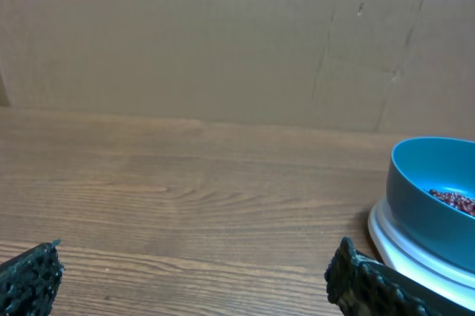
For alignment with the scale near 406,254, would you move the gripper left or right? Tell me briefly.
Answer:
right
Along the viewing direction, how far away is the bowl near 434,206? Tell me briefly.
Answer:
Its depth is about 0.234 m.
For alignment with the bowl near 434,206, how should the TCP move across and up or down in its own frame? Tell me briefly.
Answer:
You'd move 0.193 m to the right and 0.066 m down.
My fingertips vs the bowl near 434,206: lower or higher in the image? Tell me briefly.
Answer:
The fingertips are lower in the image.
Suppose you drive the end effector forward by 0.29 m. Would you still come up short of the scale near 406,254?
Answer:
nope
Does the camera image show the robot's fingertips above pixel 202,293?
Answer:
Yep.
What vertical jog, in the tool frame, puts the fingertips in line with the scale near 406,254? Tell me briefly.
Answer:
The gripper should go 0.134 m down.
